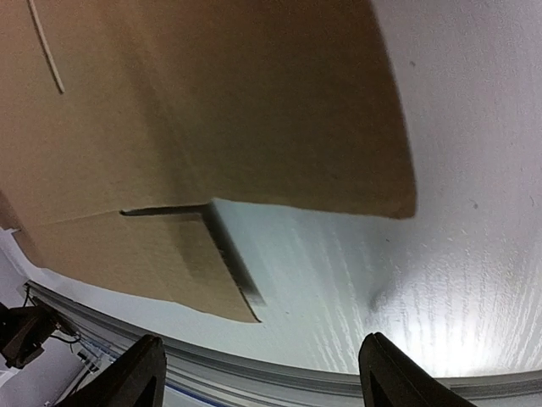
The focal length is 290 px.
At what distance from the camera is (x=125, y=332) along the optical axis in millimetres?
265

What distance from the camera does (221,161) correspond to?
0.288 ft

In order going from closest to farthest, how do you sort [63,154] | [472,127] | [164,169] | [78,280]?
[472,127], [164,169], [63,154], [78,280]

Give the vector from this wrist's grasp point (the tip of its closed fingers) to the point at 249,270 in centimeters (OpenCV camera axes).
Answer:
(-0.5, -2.6, 1.9)

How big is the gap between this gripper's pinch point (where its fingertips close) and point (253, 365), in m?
0.09

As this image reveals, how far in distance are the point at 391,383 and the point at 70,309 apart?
1.495 feet

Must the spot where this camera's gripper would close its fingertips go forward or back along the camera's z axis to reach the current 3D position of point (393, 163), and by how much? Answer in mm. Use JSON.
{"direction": "back", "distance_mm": 27}

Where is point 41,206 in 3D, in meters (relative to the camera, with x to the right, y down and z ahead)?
(-0.181, 0.002, 0.189)

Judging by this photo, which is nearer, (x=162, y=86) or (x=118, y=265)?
(x=162, y=86)

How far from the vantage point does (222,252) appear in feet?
0.37

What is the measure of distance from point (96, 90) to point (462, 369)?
193 mm

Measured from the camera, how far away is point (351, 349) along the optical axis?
0.381 ft

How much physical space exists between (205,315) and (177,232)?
2.49 inches

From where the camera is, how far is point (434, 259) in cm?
7.5

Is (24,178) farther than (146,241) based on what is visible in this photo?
Yes

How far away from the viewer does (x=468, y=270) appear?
72 millimetres

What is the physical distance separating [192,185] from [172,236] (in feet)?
0.11

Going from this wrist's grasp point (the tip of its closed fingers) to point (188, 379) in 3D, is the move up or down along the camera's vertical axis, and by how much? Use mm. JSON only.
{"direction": "down", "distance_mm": 106}

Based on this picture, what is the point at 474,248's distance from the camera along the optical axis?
0.221ft

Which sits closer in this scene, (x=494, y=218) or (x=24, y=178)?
(x=494, y=218)

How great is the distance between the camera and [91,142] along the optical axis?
11.2 cm

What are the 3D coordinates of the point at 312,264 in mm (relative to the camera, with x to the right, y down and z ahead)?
(16, 21, 96)

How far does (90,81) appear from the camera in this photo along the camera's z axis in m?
0.09

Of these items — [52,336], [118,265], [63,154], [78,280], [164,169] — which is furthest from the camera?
[52,336]

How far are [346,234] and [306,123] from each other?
0.114 ft

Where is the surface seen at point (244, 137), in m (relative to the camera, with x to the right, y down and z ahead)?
(-0.006, -0.018, 0.080)

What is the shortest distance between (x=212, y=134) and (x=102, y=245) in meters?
0.13
